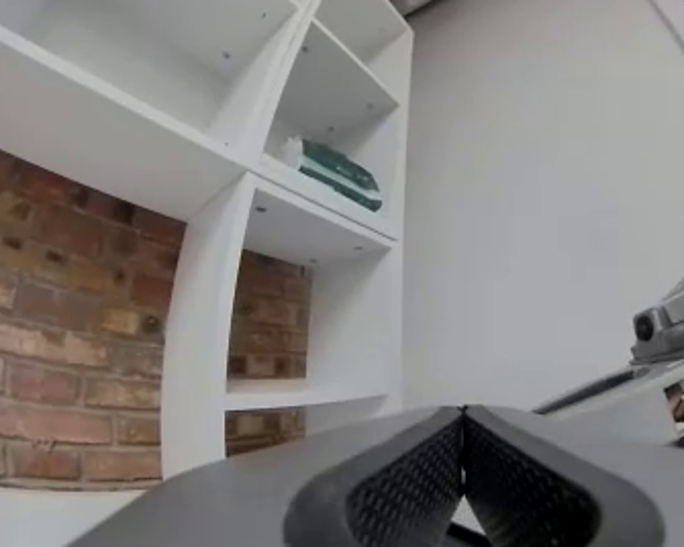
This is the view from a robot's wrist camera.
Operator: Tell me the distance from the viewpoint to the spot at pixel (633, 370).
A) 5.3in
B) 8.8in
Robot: A
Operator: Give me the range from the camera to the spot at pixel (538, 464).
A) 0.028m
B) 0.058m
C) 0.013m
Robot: B
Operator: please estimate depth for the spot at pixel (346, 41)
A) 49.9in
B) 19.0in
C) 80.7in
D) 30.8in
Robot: D
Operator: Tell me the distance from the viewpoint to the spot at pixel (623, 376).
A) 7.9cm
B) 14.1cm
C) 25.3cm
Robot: B
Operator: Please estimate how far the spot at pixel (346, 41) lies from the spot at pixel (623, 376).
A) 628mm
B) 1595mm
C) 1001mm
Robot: C
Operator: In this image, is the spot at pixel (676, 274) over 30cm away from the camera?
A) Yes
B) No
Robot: A
